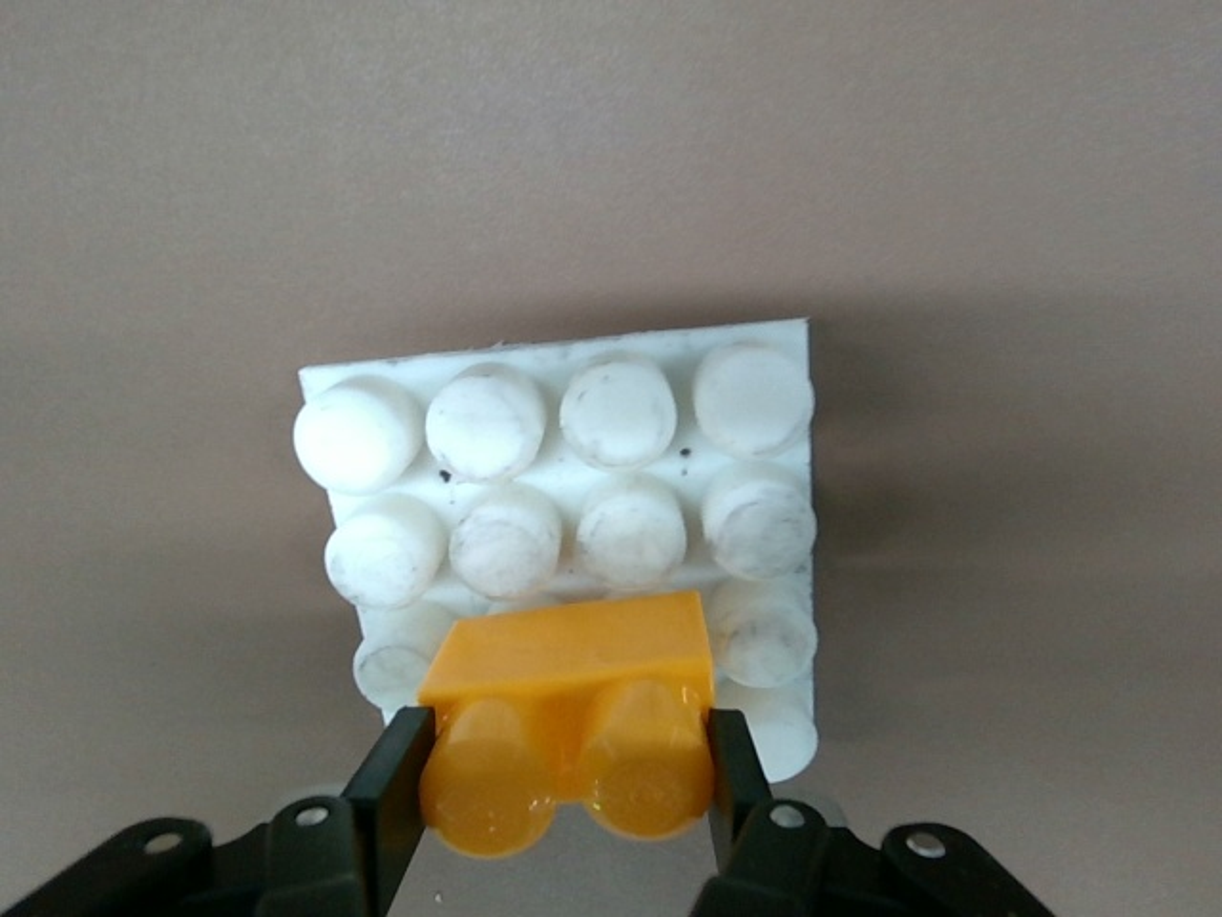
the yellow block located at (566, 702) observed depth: 6 in
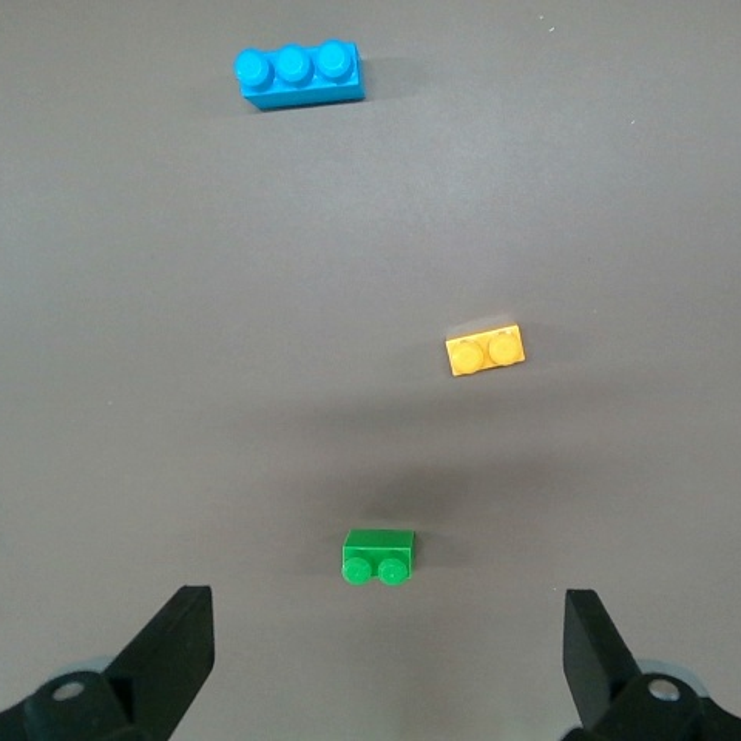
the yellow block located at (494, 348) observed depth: 19 in
